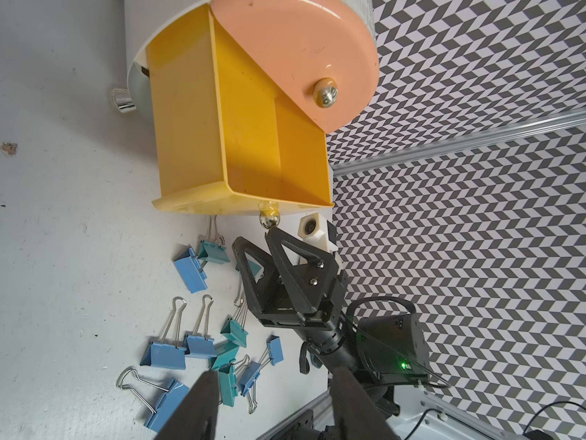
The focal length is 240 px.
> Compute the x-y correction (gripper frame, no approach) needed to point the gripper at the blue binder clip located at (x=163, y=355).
Aligning the claw with the blue binder clip located at (x=163, y=355) in the gripper frame takes 11.9cm left and 16.4cm down.
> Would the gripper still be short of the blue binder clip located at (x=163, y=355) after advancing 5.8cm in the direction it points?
yes
